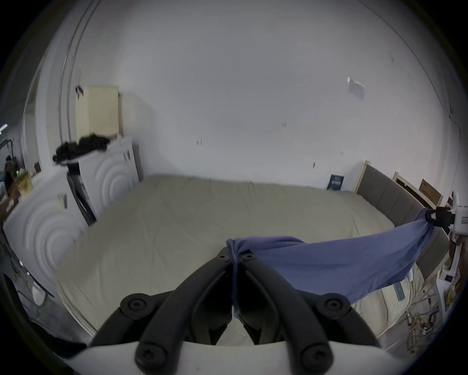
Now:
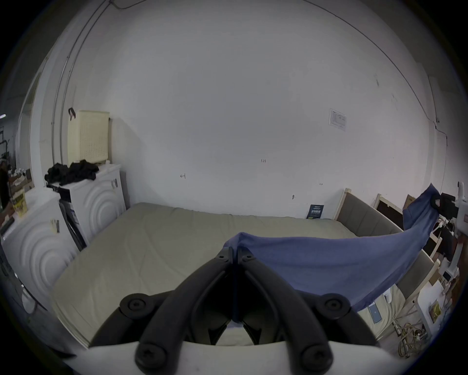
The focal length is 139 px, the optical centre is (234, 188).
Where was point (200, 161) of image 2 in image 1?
[217, 127]
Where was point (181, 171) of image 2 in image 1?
[197, 139]
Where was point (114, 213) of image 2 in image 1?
[127, 187]
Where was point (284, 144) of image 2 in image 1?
[304, 110]
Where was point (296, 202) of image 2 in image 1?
[317, 172]
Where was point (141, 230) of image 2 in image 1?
[156, 198]
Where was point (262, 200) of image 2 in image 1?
[282, 167]
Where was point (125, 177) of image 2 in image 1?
[138, 149]
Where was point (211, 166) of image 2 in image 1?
[229, 131]
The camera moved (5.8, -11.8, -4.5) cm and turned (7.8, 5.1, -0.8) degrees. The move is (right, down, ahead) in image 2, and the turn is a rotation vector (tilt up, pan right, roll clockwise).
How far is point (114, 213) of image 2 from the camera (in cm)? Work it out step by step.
Same point in image 1: (127, 187)
Lens distortion: too large to triangulate
Depth ≈ 88.0 cm
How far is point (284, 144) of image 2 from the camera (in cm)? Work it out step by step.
Same point in image 1: (304, 110)
Lens distortion: too large to triangulate
Depth ≈ 102.5 cm
